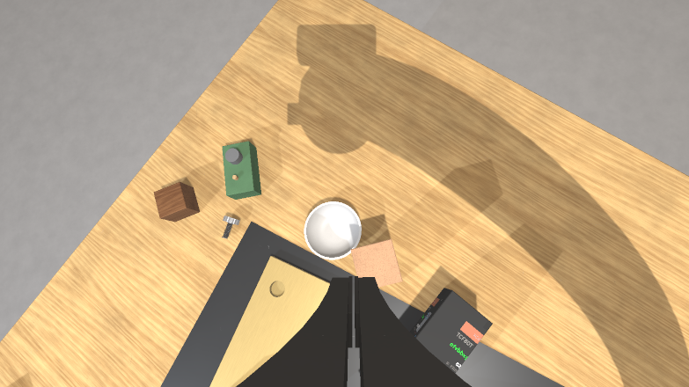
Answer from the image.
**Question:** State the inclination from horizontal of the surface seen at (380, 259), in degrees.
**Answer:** 0 deg.

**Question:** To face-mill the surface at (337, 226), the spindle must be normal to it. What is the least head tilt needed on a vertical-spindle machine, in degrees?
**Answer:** 0 deg.

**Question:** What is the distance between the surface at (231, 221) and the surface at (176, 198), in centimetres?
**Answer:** 8.8 cm.

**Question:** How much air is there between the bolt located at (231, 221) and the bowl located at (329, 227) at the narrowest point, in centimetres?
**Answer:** 10.6 cm.

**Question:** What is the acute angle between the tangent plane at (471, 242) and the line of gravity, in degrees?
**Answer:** 90 deg.

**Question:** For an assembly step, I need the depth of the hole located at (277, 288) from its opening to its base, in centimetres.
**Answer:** 0.8 cm.

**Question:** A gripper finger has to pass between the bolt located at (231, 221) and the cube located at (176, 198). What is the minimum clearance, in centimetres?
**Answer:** 4.7 cm.

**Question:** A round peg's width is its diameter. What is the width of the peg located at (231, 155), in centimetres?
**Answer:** 2.1 cm.

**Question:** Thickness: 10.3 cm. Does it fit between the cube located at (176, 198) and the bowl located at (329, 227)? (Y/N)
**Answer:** Y.

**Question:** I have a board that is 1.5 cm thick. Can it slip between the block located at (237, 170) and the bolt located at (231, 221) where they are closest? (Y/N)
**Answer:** Y.

